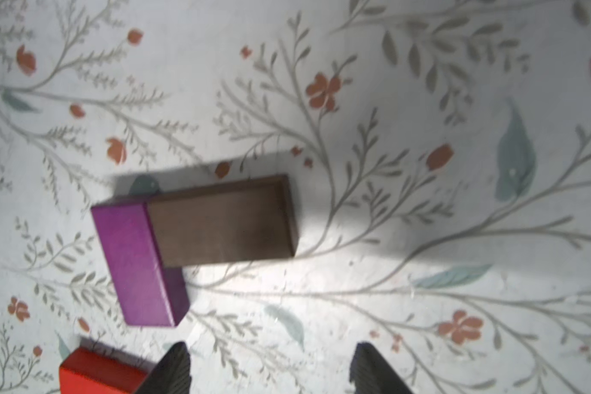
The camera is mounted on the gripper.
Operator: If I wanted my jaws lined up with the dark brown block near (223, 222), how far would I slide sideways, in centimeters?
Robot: 2.2 centimeters to the left
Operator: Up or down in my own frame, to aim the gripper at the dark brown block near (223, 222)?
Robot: up
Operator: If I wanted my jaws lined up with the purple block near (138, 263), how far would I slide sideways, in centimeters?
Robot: 6.3 centimeters to the left
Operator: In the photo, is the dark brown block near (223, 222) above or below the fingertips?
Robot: above
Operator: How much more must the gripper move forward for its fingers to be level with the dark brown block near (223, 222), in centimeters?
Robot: 3.5 centimeters
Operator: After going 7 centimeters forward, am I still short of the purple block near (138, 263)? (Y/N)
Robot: N
